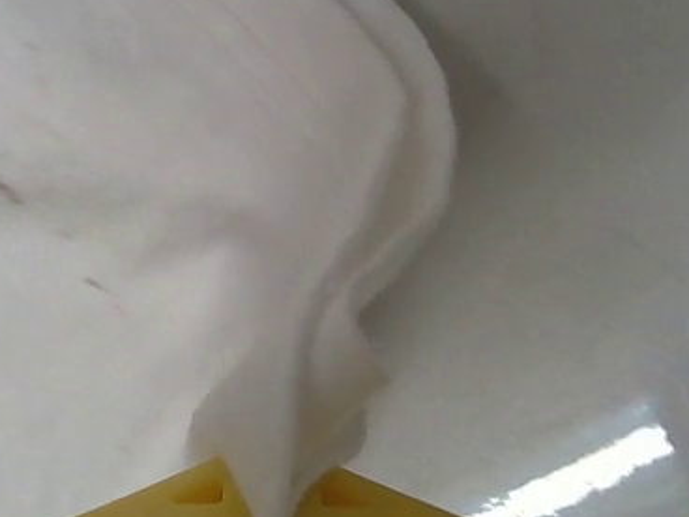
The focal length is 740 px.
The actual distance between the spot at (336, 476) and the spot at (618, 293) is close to 6.8 cm.
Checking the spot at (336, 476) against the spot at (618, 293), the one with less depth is the spot at (336, 476).
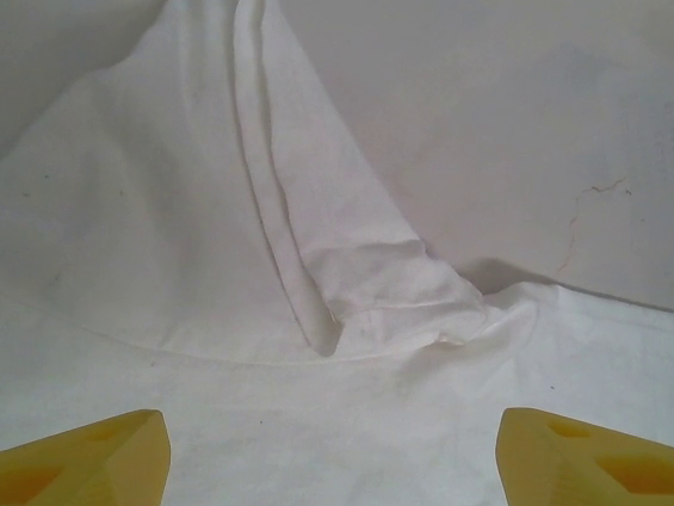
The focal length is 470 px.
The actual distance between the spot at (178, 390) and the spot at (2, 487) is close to 9.2 cm.
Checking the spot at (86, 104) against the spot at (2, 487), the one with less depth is the spot at (2, 487).
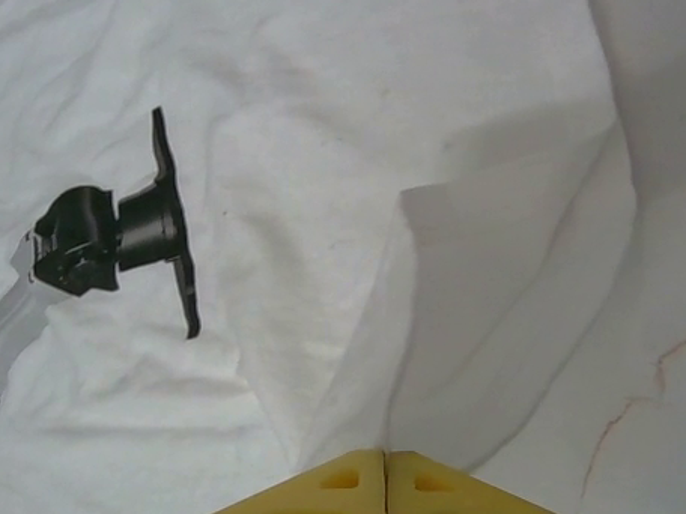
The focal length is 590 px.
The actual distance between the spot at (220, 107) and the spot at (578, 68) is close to 16.2 cm.
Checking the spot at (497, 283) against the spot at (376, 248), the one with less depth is the spot at (497, 283).
